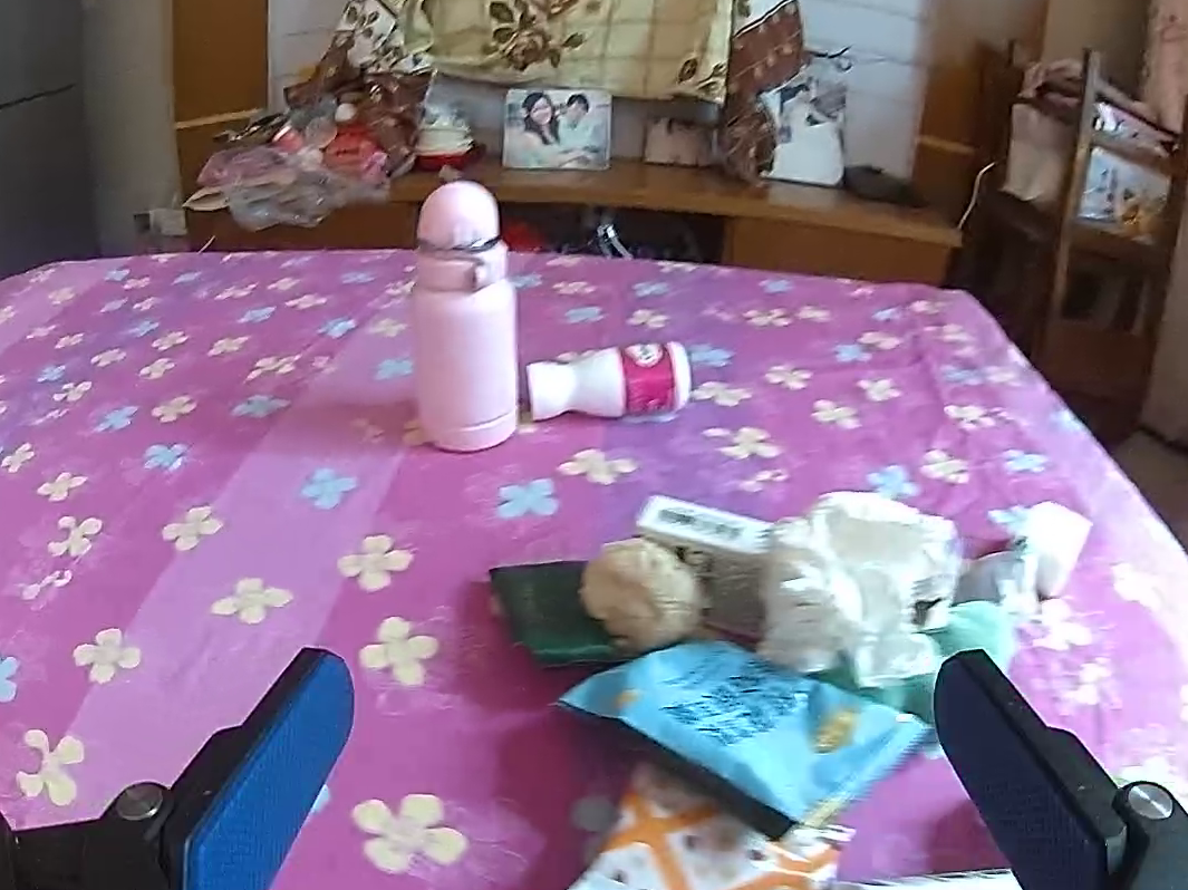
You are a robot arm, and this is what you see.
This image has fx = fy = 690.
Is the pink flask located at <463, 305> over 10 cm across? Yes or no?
No
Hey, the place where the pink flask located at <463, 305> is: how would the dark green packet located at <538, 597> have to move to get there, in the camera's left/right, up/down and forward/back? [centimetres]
Left 5.6 cm, up 15.3 cm, forward 7.6 cm
